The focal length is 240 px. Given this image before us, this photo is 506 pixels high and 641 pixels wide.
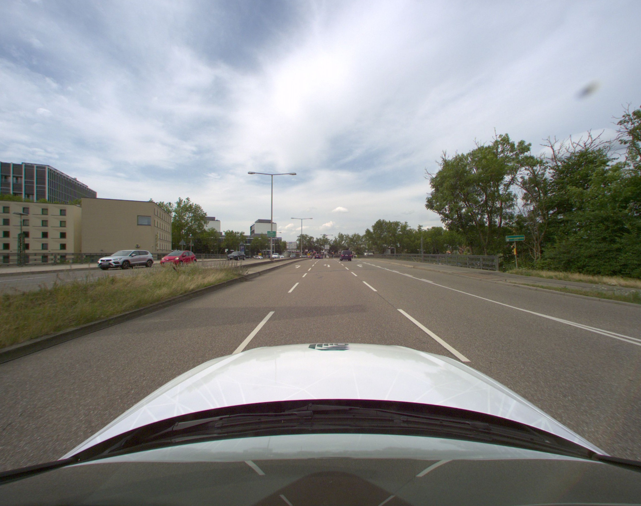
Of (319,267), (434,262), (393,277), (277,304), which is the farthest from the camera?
(434,262)

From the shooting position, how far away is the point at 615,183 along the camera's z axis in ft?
38.6

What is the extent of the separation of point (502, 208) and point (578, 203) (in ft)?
18.1

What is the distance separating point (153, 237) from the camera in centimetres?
5873

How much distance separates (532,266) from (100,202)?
7449cm

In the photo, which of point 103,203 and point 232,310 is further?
point 103,203

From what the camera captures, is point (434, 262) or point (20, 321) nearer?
point (20, 321)

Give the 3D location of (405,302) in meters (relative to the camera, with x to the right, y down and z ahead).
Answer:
(2.60, 1.48, 7.41)

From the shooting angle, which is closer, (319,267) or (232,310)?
(232,310)

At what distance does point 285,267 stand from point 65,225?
6888 centimetres

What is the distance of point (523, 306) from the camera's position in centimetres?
680

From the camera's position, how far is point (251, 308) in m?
6.85

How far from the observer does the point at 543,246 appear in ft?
55.3

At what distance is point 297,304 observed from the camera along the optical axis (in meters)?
7.24

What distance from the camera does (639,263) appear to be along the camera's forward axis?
10.6m

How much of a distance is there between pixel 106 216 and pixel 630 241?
76182mm

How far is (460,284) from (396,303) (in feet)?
20.4

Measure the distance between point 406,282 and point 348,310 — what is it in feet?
21.7

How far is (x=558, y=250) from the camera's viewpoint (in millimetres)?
13849

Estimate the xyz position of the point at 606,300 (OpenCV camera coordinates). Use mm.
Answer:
(9966, 1635, 8319)

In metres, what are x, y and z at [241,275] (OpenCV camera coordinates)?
(-4.48, 1.25, 14.09)

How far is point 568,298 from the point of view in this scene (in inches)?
339

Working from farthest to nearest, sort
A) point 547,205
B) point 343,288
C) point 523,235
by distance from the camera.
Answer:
point 523,235
point 547,205
point 343,288
